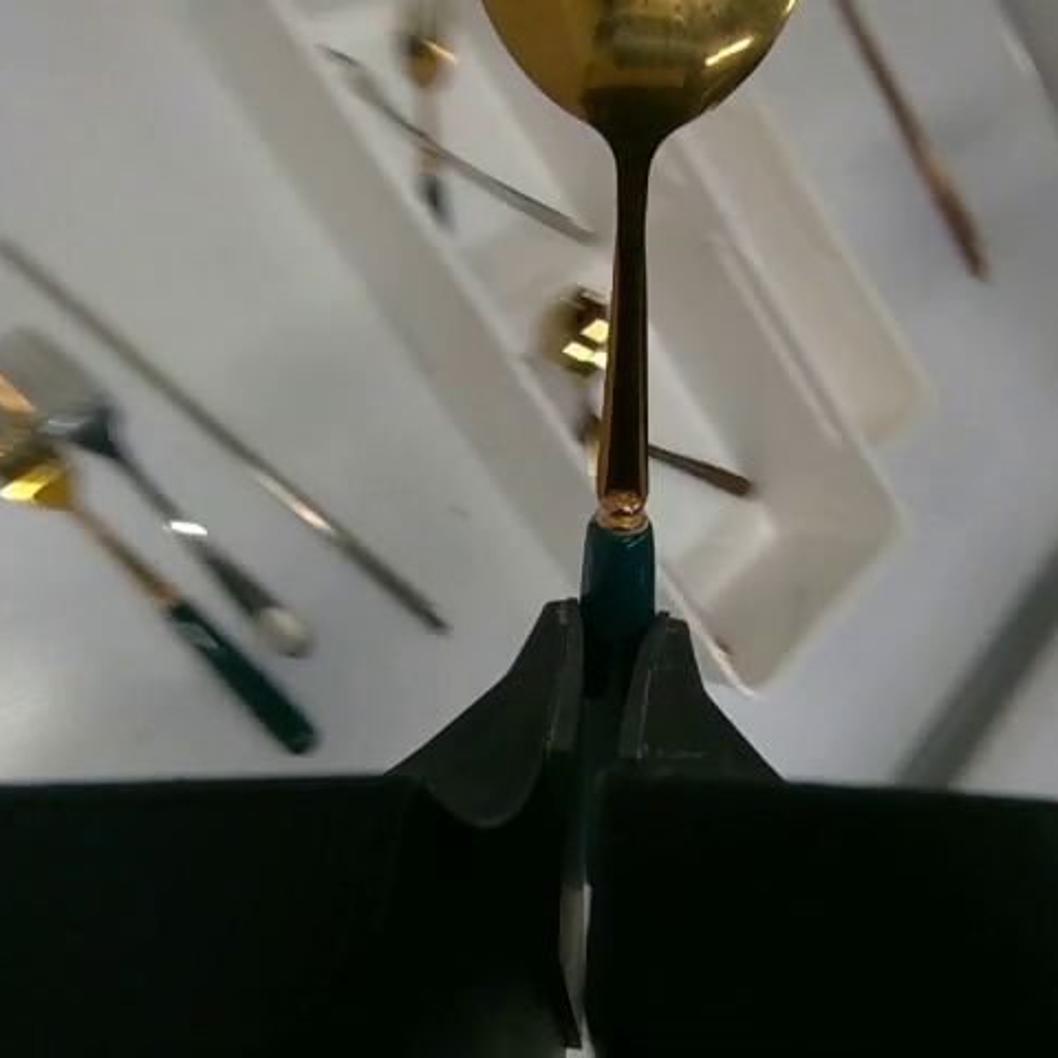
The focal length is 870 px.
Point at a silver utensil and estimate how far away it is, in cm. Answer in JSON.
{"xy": [9, 252], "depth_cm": 32.8}
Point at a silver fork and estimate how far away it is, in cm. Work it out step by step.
Location: (78, 413)
Opposite edges: (0, 337), (310, 647)
Size in pixels = √((310 − 0)² + (647 − 337)²) = 438 px
True size ≈ 16.5 cm
Distance from the camera = focal length × true size ÷ size in pixels = 870 × 16.5 ÷ 438 = 32.8 cm
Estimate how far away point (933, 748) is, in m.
0.568
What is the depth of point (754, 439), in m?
0.481
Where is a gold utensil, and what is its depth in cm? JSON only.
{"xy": [635, 67], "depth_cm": 10.7}
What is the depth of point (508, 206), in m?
0.443
